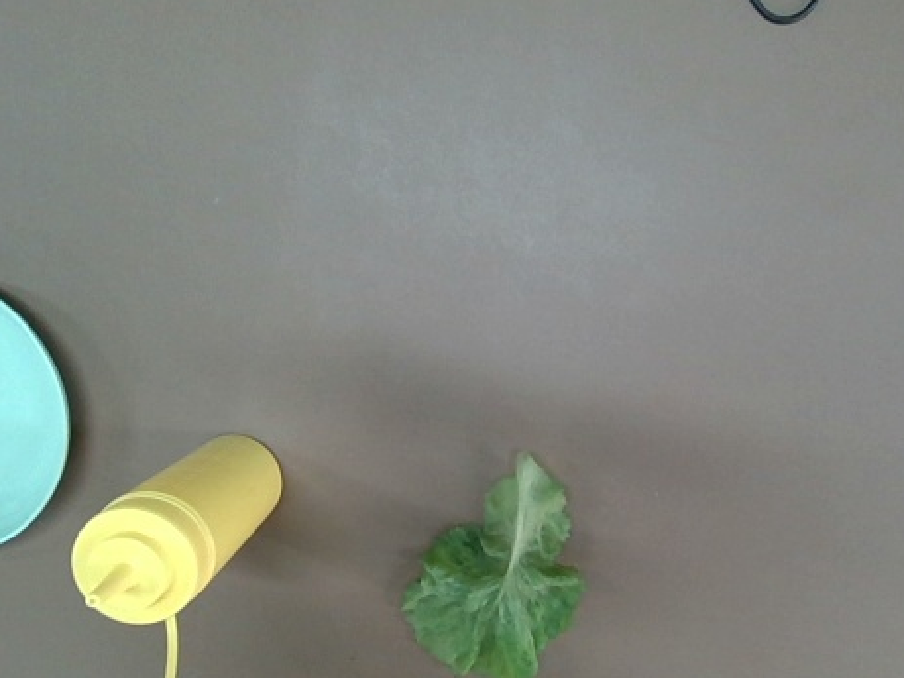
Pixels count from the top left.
[INFO] the yellow squeeze bottle width, estimated (inches): 2
[INFO] depth order the yellow squeeze bottle vs the green lettuce leaf - farther: green lettuce leaf
[INFO] the green lettuce leaf breadth (inches): 4
